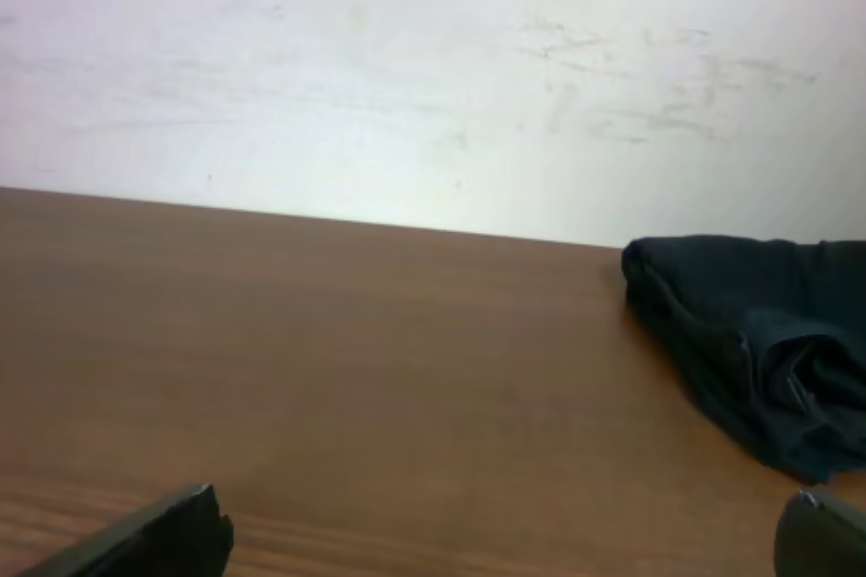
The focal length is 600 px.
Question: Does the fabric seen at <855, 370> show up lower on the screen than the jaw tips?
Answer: No.

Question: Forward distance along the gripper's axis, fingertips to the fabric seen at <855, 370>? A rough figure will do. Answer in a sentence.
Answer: Along the gripper's pointing direction, the fabric seen at <855, 370> lies ahead of the fingertips by 25 centimetres.

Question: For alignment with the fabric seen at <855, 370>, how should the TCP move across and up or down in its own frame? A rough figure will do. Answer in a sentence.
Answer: The alignment correction needed for the fabric seen at <855, 370> in the end effector's frame is 22 centimetres to the right and 13 centimetres down.

